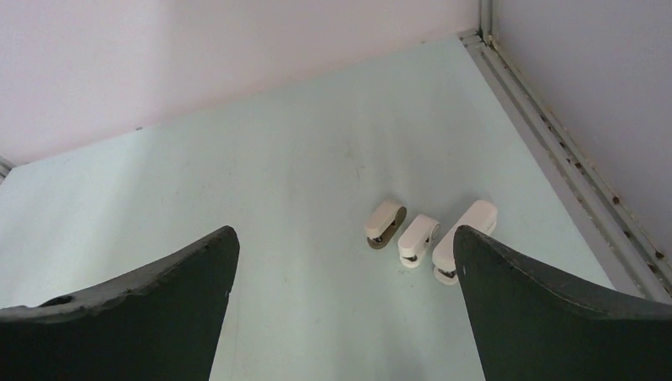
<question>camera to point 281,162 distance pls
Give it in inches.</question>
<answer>24.7</answer>
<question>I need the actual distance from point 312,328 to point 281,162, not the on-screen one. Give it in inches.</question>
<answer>11.7</answer>
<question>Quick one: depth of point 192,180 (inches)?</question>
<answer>26.2</answer>
